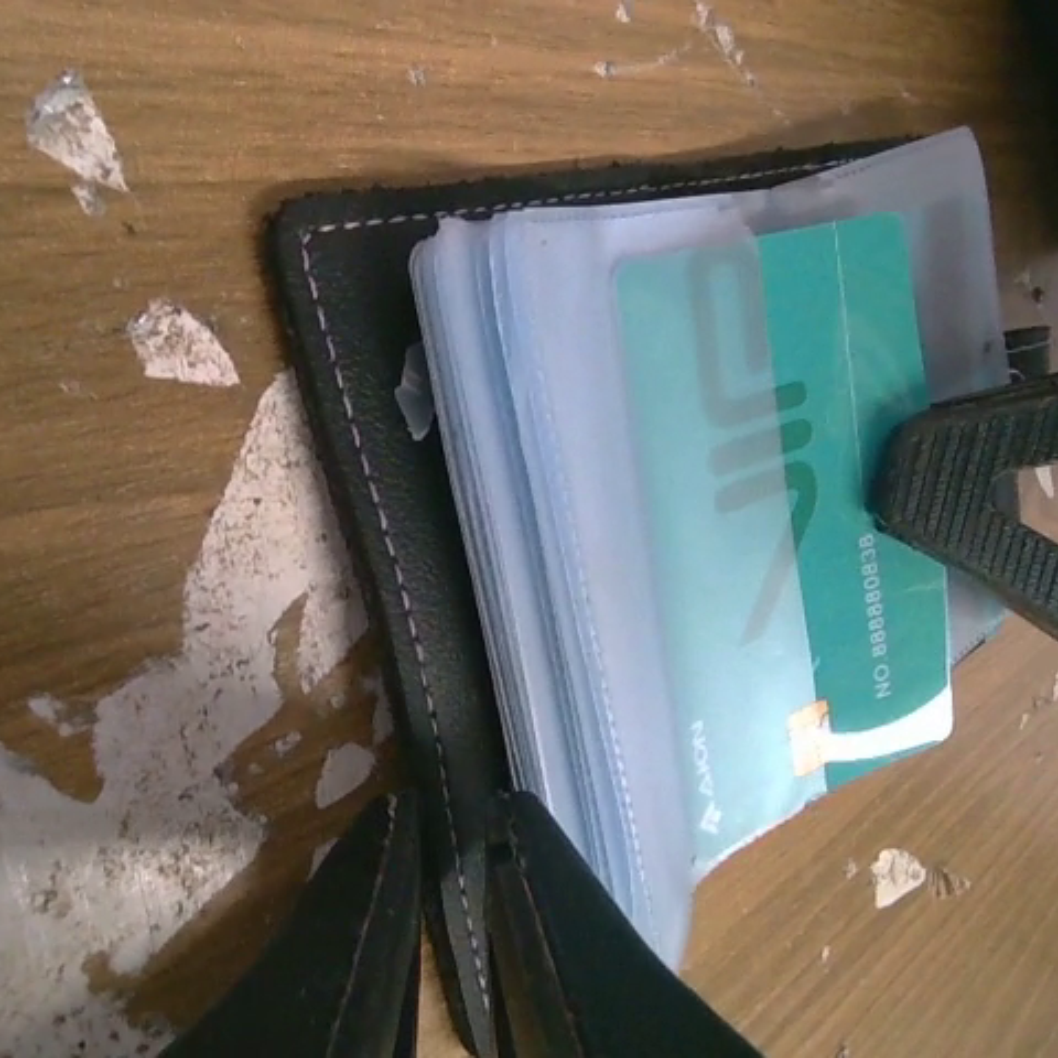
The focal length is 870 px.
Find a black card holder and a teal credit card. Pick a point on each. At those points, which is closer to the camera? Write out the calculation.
Black card holder: pixel (340, 243), depth: about 8.5 cm
Teal credit card: pixel (770, 351), depth: about 12.0 cm
Depths: 8.5 < 12.0
Closer: black card holder
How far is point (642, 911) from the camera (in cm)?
10.4
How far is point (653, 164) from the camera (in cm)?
11.9
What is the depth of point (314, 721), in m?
0.092
